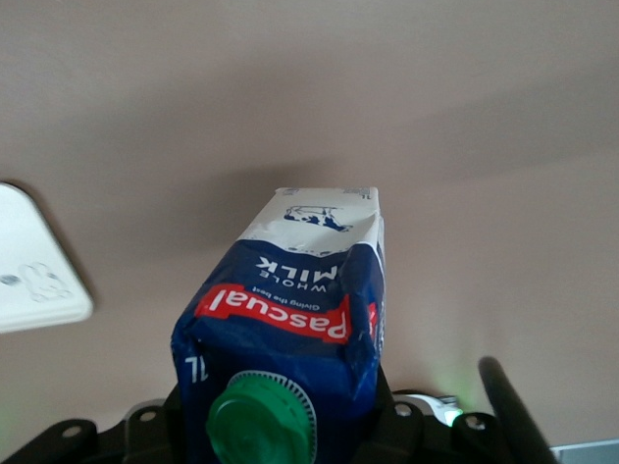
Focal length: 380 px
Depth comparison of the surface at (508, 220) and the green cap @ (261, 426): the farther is the surface at (508, 220).
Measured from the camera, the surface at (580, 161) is 43.3 cm away.
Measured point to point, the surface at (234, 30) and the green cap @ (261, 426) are 37.9 cm apart.
